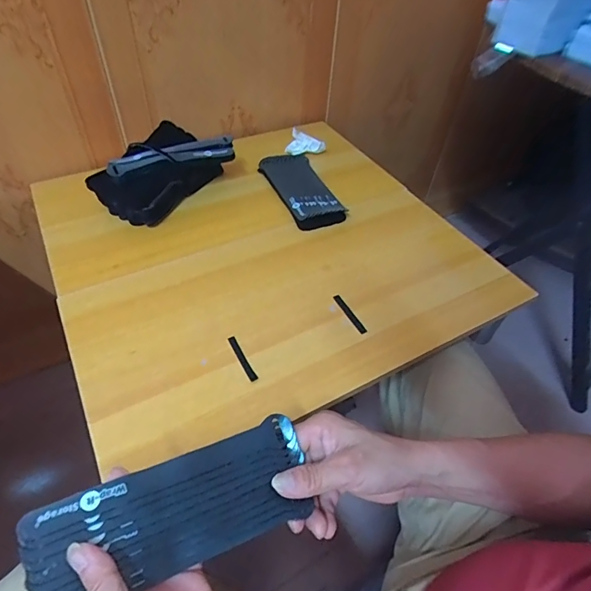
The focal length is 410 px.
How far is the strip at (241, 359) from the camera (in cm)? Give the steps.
Endpoints: (229, 337), (255, 381)
Physical size ≈ 6.1 cm
Size in pixels = √((255 - 229)² + (381 - 337)²) = 51 px
Depth = focal length · physical size / size in pixels = 410 · 6.1 / 51 = 49.0 cm
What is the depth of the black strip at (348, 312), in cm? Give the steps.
Endpoints: (335, 295), (365, 333)
Physical size ≈ 6.5 cm
Size in pixels = √((365 - 335)² + (333 - 295)²) = 48 px
Depth = focal length · physical size / size in pixels = 410 · 6.5 / 48 = 55.5 cm
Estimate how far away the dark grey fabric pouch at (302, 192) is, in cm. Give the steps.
Endpoints: (277, 155), (328, 226)
Physical size ≈ 15.3 cm
Size in pixels = √((328 - 277)² + (226 - 155)²) = 87 px
Depth = focal length · physical size / size in pixels = 410 · 15.3 / 87 = 72.1 cm
